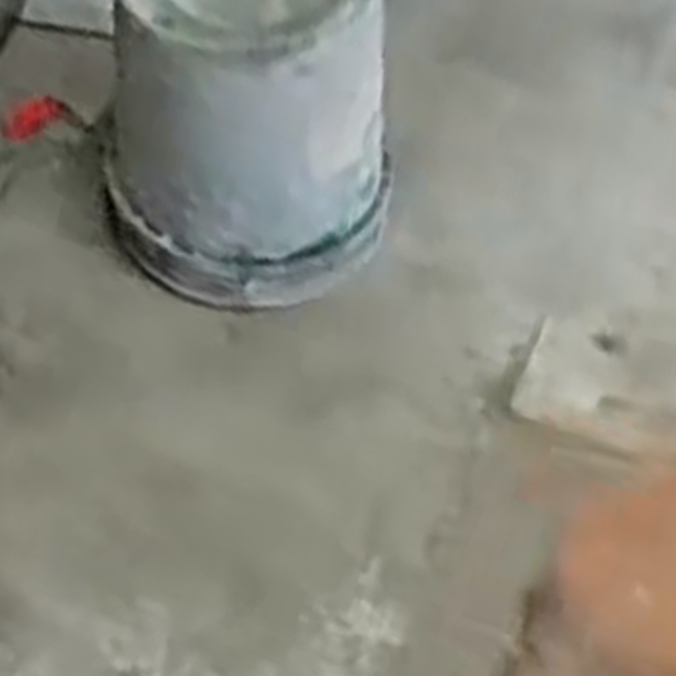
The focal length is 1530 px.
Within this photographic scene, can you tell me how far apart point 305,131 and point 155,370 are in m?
0.317

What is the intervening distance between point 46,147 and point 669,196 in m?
0.732

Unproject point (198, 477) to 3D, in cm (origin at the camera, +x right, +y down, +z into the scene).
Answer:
(-15.2, 15.2, 166.7)

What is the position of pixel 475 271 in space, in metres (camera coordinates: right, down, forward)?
(0.155, -0.074, 1.738)

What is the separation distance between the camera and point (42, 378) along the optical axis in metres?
1.672

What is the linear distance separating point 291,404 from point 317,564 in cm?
17.8

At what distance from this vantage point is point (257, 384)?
169.0cm

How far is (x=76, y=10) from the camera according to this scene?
2086 millimetres

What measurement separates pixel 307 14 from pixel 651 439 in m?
0.561

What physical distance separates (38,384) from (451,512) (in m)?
0.467

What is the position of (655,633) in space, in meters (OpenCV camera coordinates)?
(0.083, 0.078, 0.397)

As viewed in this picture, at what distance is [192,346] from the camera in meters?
1.703

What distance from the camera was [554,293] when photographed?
1.731 m

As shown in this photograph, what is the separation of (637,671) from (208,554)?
1.295 meters

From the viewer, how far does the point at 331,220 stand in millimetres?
1664

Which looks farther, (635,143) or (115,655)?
(635,143)

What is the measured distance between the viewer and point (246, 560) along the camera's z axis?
165.6 centimetres

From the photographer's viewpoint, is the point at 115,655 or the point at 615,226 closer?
the point at 115,655

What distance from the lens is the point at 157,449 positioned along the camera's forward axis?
167.3cm

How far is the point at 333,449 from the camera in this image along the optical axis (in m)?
1.666

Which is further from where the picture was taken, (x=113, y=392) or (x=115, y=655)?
(x=113, y=392)
